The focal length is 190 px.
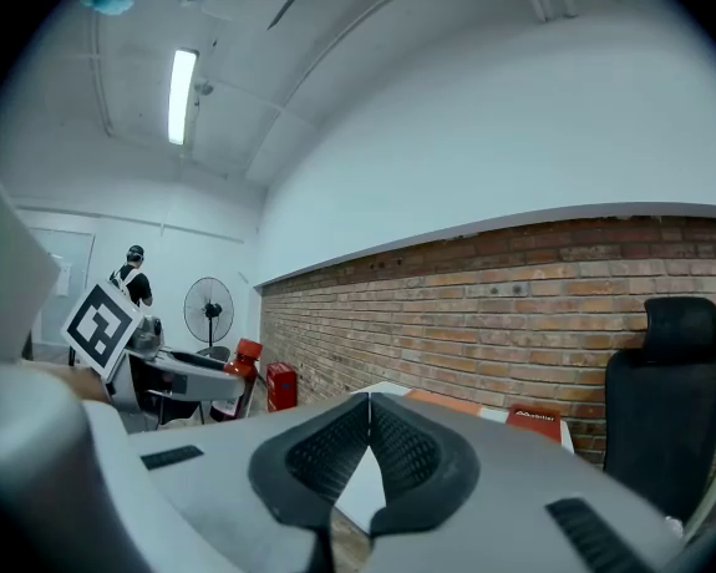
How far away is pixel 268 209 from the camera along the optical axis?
2.529m

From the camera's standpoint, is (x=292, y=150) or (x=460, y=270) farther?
(x=292, y=150)

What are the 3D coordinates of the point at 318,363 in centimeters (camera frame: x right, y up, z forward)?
(-30.4, -57.0, 134.1)

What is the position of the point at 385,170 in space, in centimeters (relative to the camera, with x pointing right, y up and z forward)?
(13.0, 59.4, 87.0)

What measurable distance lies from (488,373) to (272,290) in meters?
2.359

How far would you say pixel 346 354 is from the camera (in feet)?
3.669

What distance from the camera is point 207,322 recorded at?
189.9 cm

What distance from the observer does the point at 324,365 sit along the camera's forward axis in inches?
50.23

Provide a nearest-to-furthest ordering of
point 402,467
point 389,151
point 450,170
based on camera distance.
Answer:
1. point 402,467
2. point 450,170
3. point 389,151

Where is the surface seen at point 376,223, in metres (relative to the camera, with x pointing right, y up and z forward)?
(0.087, 0.302, 0.877)

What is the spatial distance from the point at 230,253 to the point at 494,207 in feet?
10.102

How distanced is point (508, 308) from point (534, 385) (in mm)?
285

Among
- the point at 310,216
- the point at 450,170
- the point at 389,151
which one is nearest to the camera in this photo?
the point at 450,170

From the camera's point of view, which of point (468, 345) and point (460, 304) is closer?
point (468, 345)

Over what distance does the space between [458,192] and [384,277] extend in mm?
542

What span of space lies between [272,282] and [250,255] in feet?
3.089

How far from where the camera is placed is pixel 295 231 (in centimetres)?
160.2

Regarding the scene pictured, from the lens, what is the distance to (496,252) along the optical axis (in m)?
0.593

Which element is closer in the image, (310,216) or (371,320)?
(371,320)

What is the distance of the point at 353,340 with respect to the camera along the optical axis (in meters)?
1.095

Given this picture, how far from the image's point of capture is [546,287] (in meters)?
0.452

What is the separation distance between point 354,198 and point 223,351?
71.63 inches

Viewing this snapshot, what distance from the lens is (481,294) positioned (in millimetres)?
618
